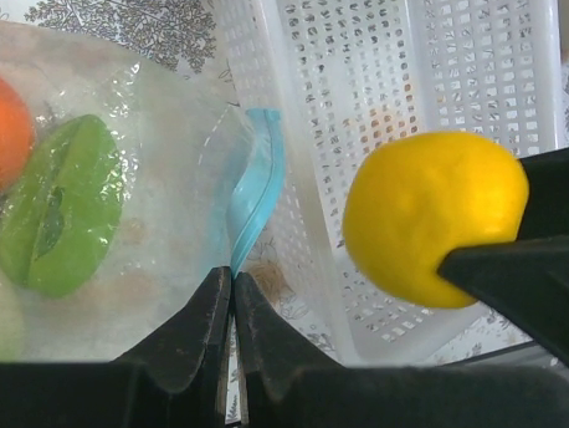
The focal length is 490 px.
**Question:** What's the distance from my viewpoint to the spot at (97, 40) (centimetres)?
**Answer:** 28.4

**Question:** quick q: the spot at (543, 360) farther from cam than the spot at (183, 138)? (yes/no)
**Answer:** yes

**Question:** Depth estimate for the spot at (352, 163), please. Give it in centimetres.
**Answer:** 41.7

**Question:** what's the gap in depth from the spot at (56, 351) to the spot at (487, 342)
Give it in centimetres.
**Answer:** 31.0

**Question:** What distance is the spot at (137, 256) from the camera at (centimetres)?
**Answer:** 31.0

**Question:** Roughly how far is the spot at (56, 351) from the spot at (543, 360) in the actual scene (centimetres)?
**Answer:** 62.9

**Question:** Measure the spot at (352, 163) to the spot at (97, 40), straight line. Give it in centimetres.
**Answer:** 22.3

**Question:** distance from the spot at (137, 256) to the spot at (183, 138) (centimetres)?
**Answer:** 8.4

